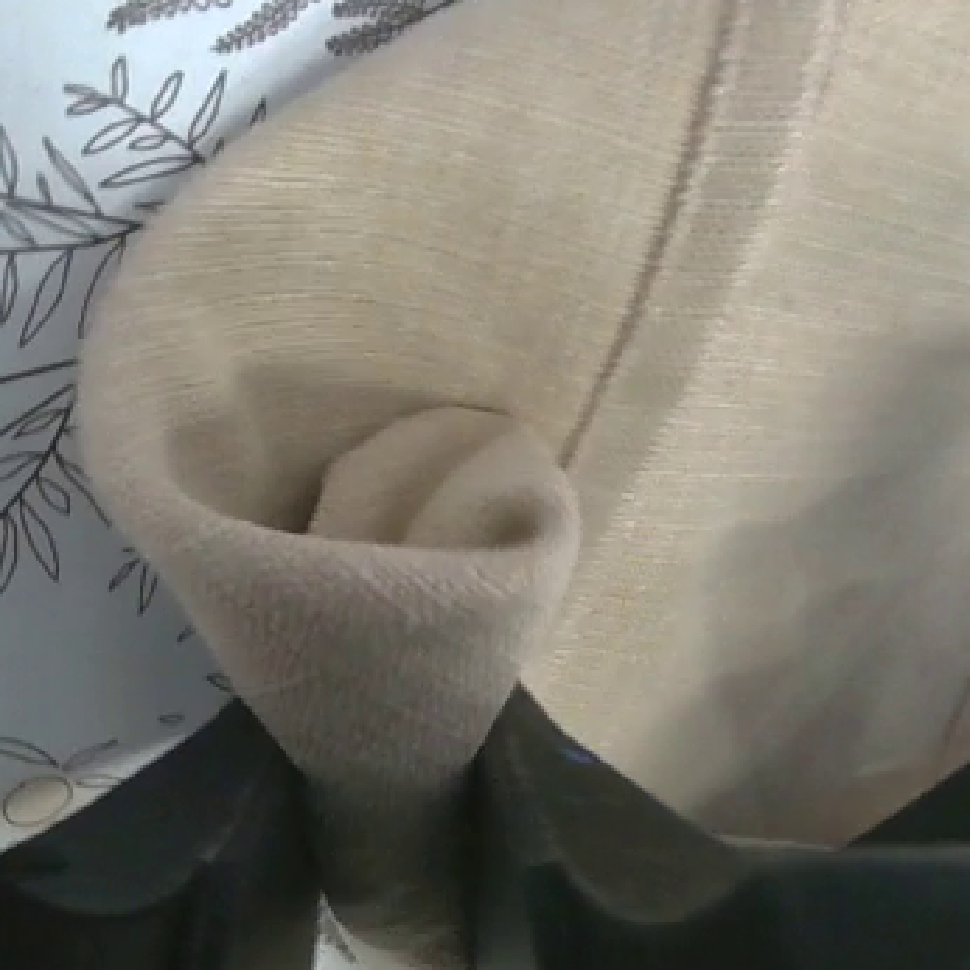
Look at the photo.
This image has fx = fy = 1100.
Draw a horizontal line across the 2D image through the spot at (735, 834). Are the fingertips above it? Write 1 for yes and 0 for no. 1
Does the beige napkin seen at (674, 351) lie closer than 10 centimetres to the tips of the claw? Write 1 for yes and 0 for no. 1
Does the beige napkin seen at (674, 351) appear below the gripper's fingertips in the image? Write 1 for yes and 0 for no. 0
